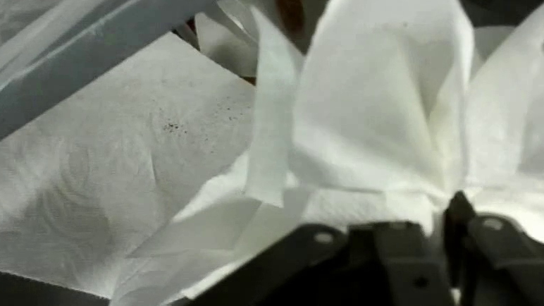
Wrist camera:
<question>In terms of distance from the camera, does the point at column 25, row 237 exceed the paper towel at column 388, row 88?
A. Yes
B. No</question>
<answer>A</answer>
<question>distance camera the point at column 340, row 228
A. 24.7 centimetres
B. 13.5 centimetres</question>
<answer>B</answer>
<question>Would the point at column 476, row 175 be more than 9 centimetres from the camera in this shot?
A. Yes
B. No</question>
<answer>A</answer>
<question>What's the distance to the point at column 409, row 103 from the camera position?
A. 13.8 centimetres
B. 26.8 centimetres</question>
<answer>A</answer>
<question>Hey, which is nearer the camera, the point at column 344, row 237 or the point at column 161, row 194?
A. the point at column 161, row 194
B. the point at column 344, row 237</question>
<answer>B</answer>
<question>How much distance separates the camera from the point at column 411, row 305?
A. 5.1 centimetres
B. 2.9 centimetres
C. 8.9 centimetres</question>
<answer>C</answer>
